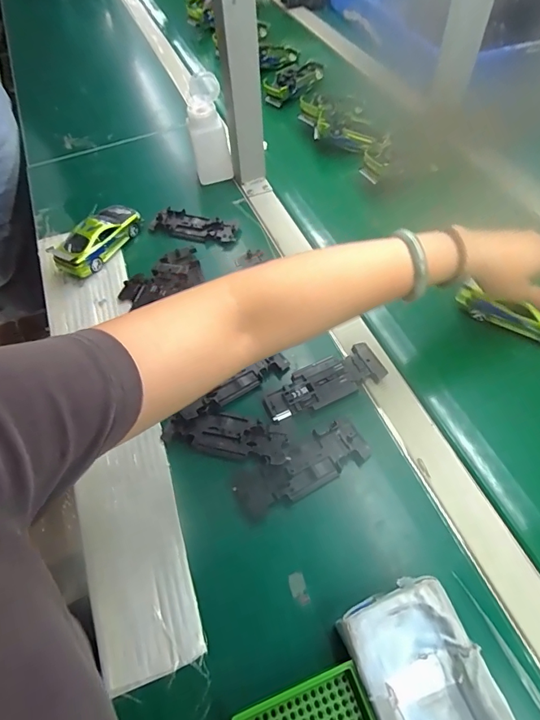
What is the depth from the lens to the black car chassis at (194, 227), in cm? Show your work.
Edges: (155, 218), (238, 237)
Actual size parallel to the image plane ≈ 12.0 cm
Size in pixels = √((238 − 155)² + (237 − 218)²) = 85 px
Focal length ≈ 430 px
Distance = focal length × actual size / size in pixels = 430 × 12.0 / 85 = 60.7 cm
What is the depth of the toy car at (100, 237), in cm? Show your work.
Edges: (59, 270), (134, 210)
Actual size parallel to the image plane ≈ 12.9 cm
Size in pixels = √((134 − 59)² + (270 − 210)²) = 96 px
Distance = focal length × actual size / size in pixels = 430 × 12.9 / 96 = 57.8 cm
